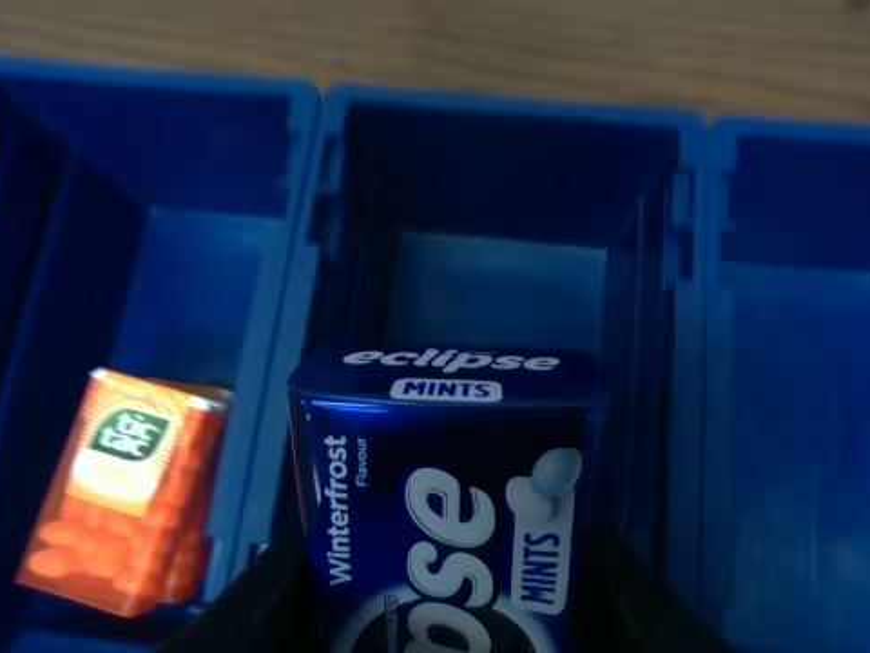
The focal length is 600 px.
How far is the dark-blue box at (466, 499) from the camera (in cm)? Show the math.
Physical span: about 3.4 cm
Edge pixels: (301, 499), (584, 499)
Apparent span = 584 - 301 = 283 px
Depth = focal length * physical span / apparent span = 600 * 3.4 / 283 = 7.2 cm
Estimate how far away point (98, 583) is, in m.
0.168
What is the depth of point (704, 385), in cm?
13.5
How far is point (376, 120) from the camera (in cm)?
16.2
